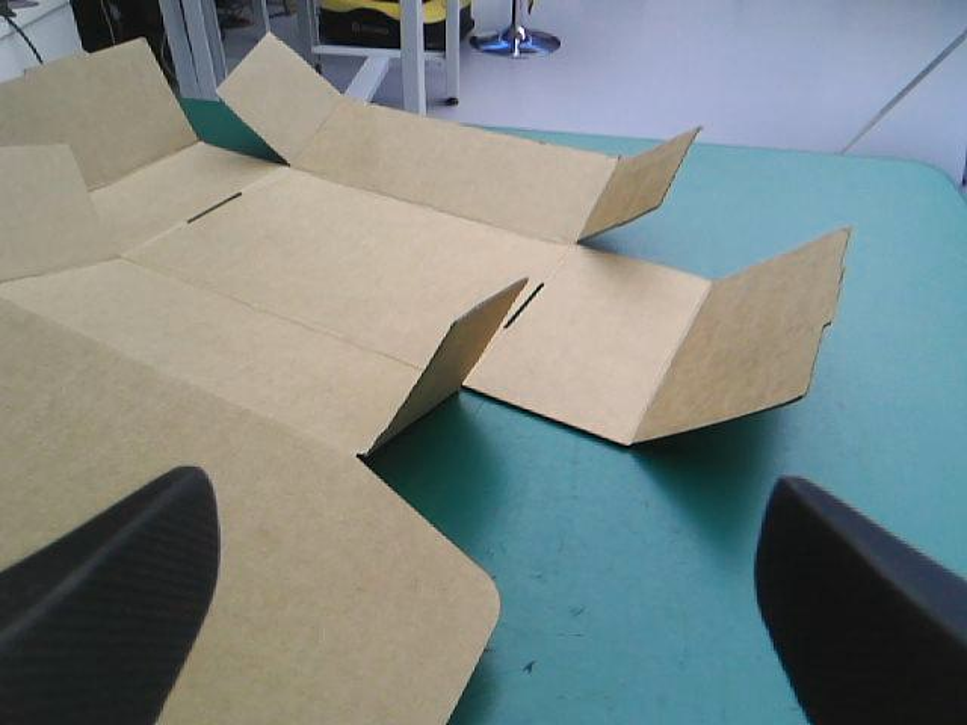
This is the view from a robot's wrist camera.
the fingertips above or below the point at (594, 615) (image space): Above
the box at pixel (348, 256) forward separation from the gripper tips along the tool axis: 0.419 m
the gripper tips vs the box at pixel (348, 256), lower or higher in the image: Lower
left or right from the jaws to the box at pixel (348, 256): Left
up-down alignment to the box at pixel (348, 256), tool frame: Down 0.069 m
